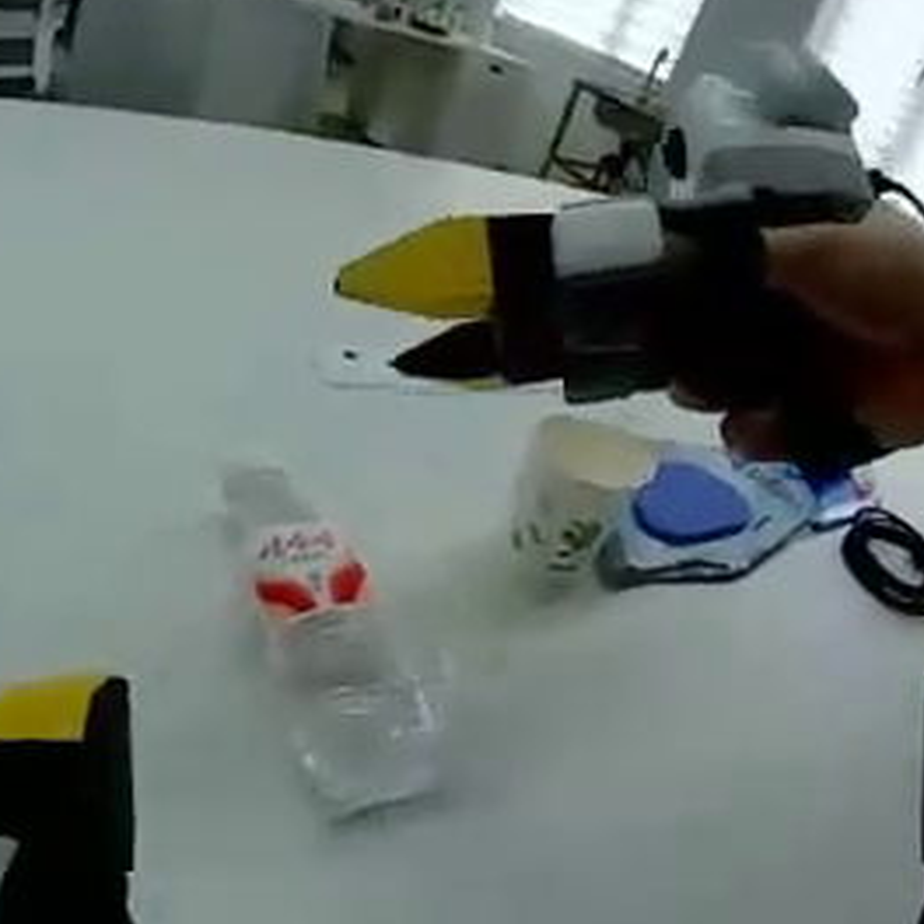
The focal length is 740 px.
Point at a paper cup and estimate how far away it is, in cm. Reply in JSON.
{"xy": [582, 474], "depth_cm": 36.8}
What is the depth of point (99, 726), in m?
0.078
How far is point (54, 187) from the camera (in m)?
0.582
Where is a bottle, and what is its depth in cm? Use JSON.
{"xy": [362, 715], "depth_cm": 24.0}
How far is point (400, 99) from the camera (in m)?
3.806
